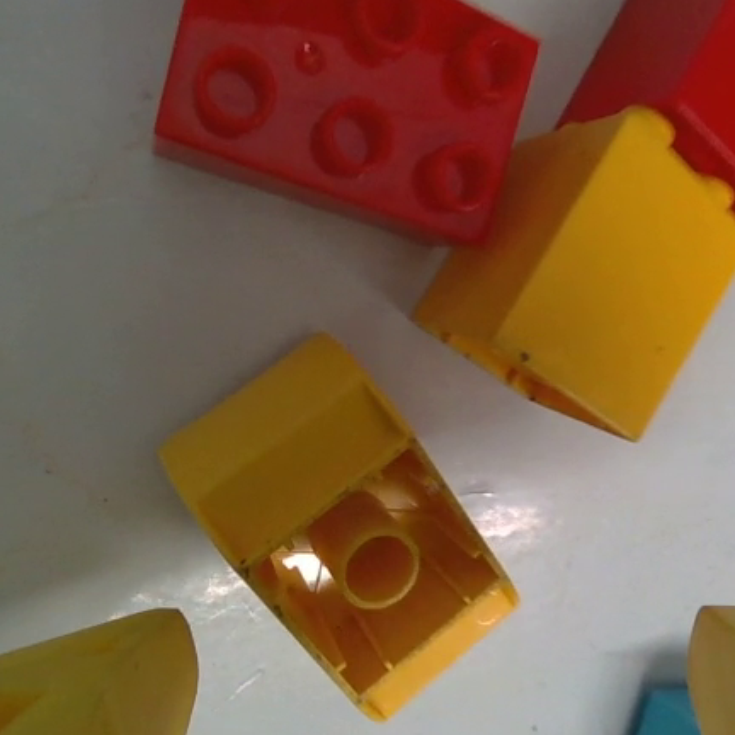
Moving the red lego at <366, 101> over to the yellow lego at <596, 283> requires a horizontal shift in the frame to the right.
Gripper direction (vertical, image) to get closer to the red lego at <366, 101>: up.
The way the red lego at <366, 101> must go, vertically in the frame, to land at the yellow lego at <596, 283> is down.
